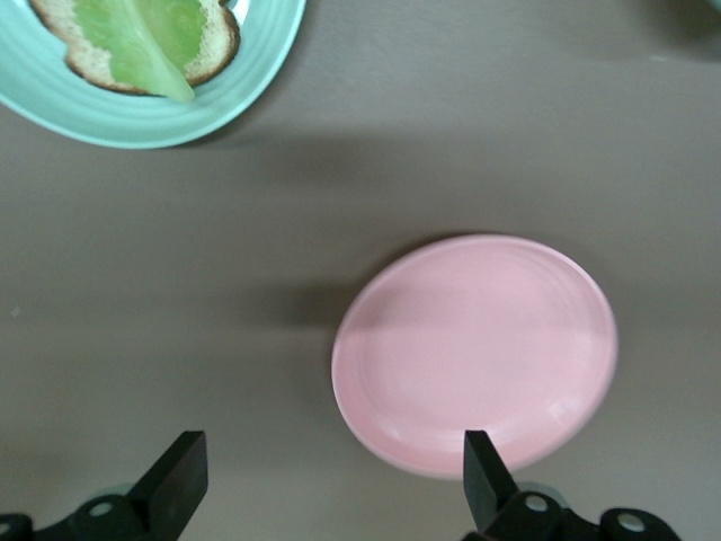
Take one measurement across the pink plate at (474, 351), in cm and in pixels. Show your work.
True size ≈ 20.1 cm
Opposite edges: (331, 378), (617, 332)
Size in the image = √((617 − 331)² + (378 − 332)²) = 290 px
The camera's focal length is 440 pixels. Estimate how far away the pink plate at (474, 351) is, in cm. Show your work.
Distance = focal length × true size ÷ size in the image = 440 × 20.1 ÷ 290 = 30.5 cm
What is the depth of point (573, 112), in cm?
26.4
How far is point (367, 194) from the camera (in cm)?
27.9
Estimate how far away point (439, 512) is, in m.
0.392
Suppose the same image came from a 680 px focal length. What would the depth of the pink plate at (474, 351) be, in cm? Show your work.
Distance = focal length × true size ÷ size in the image = 680 × 20.1 ÷ 290 = 47.1 cm
